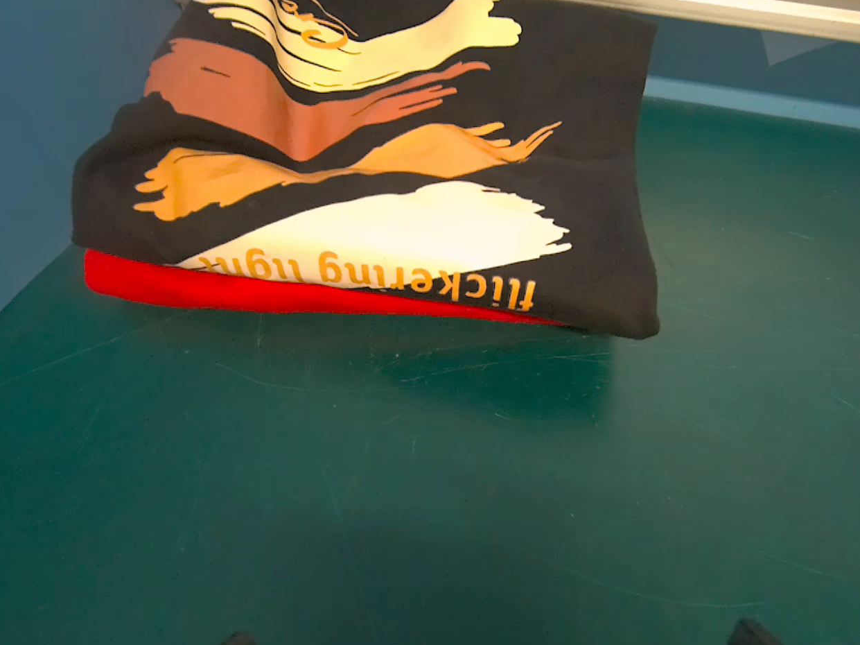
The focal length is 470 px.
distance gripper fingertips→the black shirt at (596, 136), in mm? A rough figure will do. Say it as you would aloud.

Two hundred three millimetres.

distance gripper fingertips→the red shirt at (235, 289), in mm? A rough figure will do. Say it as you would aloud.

One hundred sixty-one millimetres.

